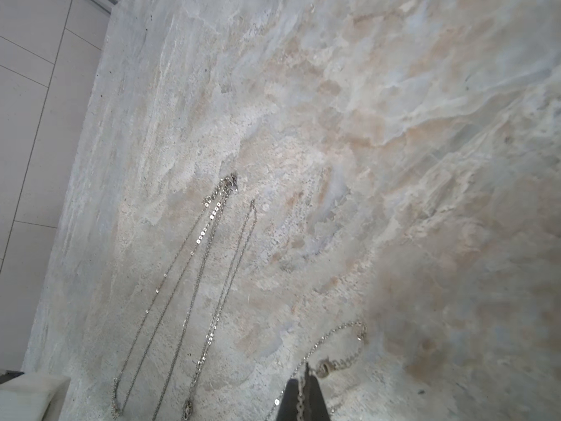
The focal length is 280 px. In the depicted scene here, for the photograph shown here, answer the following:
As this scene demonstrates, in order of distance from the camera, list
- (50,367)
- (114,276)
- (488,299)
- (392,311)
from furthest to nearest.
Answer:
(50,367) → (114,276) → (392,311) → (488,299)

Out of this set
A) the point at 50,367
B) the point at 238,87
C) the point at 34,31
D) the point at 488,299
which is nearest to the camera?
the point at 488,299

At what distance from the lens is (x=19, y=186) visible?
49.0 cm

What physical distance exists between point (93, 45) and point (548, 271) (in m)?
0.68

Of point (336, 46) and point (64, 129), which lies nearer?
point (336, 46)

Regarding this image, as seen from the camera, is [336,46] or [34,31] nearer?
[336,46]

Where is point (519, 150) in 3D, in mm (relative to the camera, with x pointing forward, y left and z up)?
(100, -89, 21)

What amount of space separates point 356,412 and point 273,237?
0.09 metres

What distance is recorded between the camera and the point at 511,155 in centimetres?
10.1

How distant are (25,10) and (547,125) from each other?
2.197 ft

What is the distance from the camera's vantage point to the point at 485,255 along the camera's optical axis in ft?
0.33

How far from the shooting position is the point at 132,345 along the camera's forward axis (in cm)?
25.3

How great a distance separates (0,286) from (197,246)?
479mm

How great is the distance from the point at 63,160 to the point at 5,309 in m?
0.25

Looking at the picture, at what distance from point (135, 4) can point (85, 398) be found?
47.4 cm

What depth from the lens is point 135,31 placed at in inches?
16.10

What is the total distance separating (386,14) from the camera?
0.497 ft

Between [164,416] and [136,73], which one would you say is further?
[136,73]

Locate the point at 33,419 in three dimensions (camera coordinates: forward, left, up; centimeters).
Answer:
(14.7, 12.9, -10.2)

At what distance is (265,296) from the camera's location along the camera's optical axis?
6.50 inches

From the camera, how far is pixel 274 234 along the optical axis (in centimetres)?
17.0

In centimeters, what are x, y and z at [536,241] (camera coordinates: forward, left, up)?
(9.0, -8.9, -1.0)

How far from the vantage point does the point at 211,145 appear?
23.5cm
